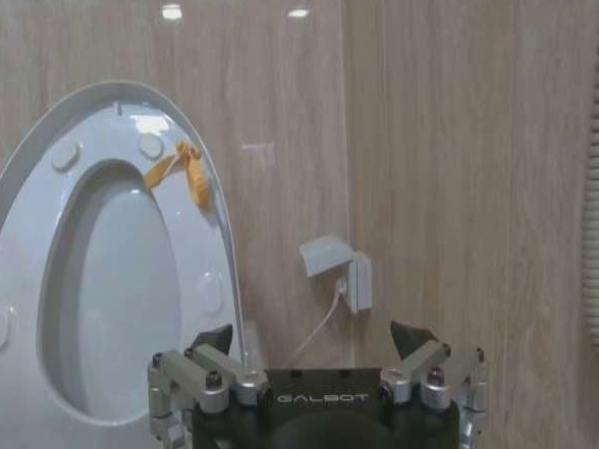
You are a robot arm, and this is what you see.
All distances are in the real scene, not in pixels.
(1) How far is it from point (54, 185) over to point (218, 225)?
Solution: 10.5 in
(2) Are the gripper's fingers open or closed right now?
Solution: The gripper is open, with its two fingers spread apart.
(3) So is the raised lid at pixel (105, 290) further from the camera than 40 in, would you say? Return a boolean.
Solution: false
(4) Could you estimate how far point (218, 225) is from the camera?
Solution: 19.8 in
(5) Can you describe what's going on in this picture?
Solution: A robot's gripper reaches into view from the bottom, facing a wall with a light wood-grain finish. On the left is a white toilet seat with a yellow-orange strip of material tied to it, and near the middle a small white fixture with a flap cover is mounted on the wall. A ribbed, pale hose-like object runs along the right edge.
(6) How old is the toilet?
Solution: Can't tell from the photo.
(7) From the camera's point of view, is point (38, 151) or point (44, 437) farther away?
Solution: point (38, 151)
